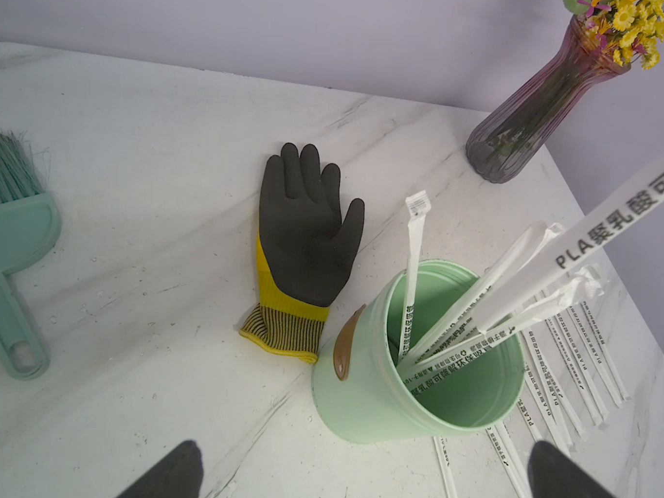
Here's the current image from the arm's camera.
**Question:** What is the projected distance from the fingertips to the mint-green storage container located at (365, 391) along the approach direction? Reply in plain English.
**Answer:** To be level with the mint-green storage container located at (365, 391), the gripper must still advance 9.9 centimetres.

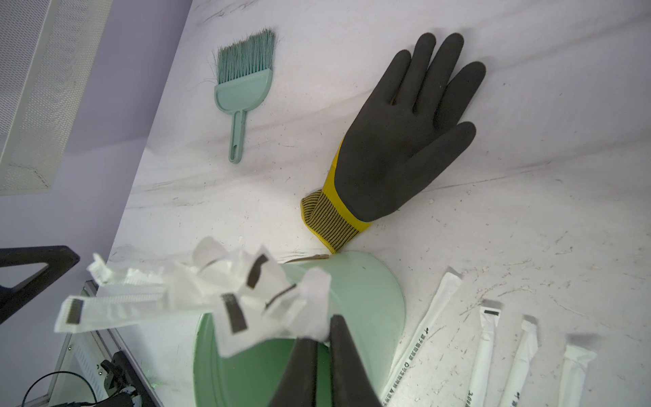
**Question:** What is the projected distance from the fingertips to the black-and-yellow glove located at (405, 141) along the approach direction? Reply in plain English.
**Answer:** To be level with the black-and-yellow glove located at (405, 141), the gripper must still advance 16.9 centimetres.

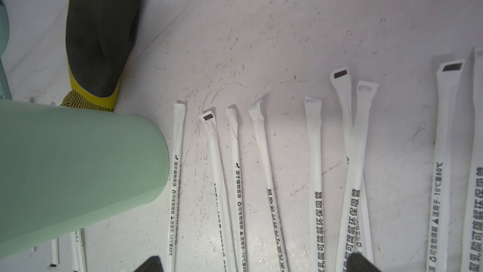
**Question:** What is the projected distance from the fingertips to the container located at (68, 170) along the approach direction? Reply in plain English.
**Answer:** To be level with the container located at (68, 170), the gripper must still advance 5.3 centimetres.

